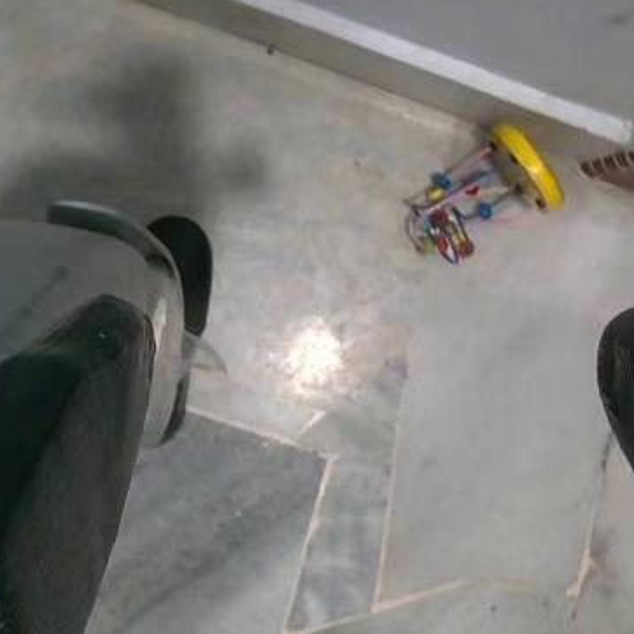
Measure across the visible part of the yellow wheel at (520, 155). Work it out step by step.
Physical span ~ 8.3 cm
Opposite edges: (500, 125), (556, 209)
Span in the image = sqrt((556 - 500)**2 + (209 - 125)**2) = 101 px
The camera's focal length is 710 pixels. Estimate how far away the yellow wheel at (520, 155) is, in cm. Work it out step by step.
Distance from the camera = focal length * physical span / span in the image = 710 * 8.3 / 101 = 58.3 cm
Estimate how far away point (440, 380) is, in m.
0.653
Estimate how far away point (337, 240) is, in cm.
64.1
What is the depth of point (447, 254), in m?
0.643
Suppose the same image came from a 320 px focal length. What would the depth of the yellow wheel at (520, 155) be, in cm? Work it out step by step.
Distance from the camera = focal length * physical span / span in the image = 320 * 8.3 / 101 = 26.3 cm
